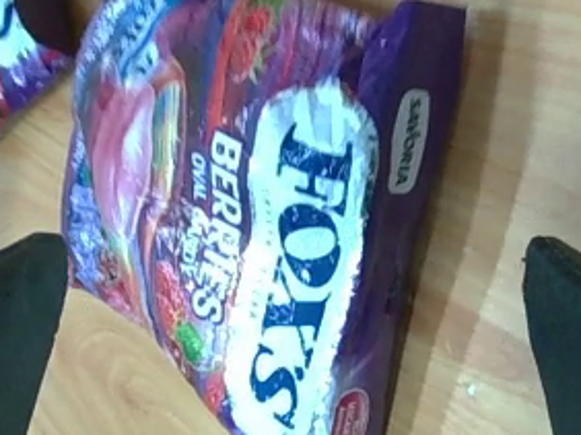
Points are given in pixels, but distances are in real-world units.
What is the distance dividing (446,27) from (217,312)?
0.10 meters

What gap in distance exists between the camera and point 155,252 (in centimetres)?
23.1

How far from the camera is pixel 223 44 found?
205mm

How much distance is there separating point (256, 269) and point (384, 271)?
0.112 ft

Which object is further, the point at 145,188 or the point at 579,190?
the point at 145,188

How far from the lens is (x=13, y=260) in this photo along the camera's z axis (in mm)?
132

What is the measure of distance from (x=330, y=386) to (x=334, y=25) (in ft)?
0.28

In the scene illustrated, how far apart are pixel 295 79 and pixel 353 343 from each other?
63mm

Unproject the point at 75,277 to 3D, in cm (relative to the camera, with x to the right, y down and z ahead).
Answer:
(-7.7, 2.1, 29.4)

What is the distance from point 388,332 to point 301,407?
0.090 ft

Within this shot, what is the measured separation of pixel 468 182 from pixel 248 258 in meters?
0.06

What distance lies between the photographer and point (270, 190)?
19.2 cm

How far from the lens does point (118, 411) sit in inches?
12.45

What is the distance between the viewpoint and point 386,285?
190 mm

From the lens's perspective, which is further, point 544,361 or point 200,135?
point 200,135

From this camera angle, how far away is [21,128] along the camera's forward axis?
0.37m

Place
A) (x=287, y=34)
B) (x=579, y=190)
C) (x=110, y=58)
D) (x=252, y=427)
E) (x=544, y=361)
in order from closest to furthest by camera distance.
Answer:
(x=544, y=361) < (x=579, y=190) < (x=287, y=34) < (x=252, y=427) < (x=110, y=58)

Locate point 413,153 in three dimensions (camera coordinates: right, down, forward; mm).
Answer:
(28, -15, 181)

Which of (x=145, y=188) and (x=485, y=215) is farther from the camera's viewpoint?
(x=145, y=188)

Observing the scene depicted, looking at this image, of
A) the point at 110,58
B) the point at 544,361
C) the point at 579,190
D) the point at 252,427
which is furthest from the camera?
the point at 110,58

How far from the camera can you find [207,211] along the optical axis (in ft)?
0.70

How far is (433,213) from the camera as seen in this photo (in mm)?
198

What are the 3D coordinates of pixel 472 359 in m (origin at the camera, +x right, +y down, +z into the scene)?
(0.043, 0.034, 0.192)
